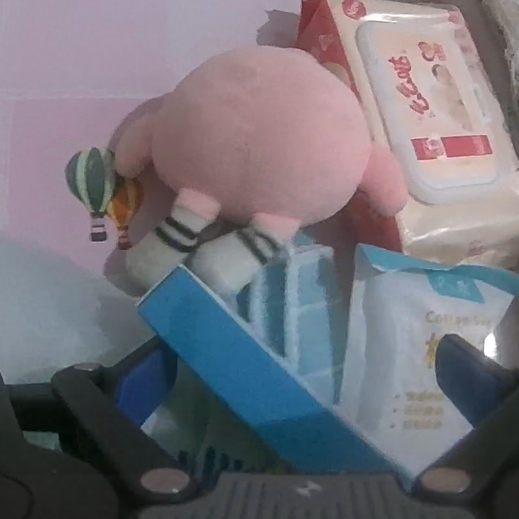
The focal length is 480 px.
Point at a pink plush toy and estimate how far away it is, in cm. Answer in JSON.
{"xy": [256, 134], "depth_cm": 18.6}
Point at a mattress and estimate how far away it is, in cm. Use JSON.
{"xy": [512, 65], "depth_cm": 27.0}
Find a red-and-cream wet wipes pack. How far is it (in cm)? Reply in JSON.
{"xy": [436, 128], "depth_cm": 23.8}
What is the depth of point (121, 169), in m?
0.21
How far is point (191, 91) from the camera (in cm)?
19.1
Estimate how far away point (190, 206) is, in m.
0.19
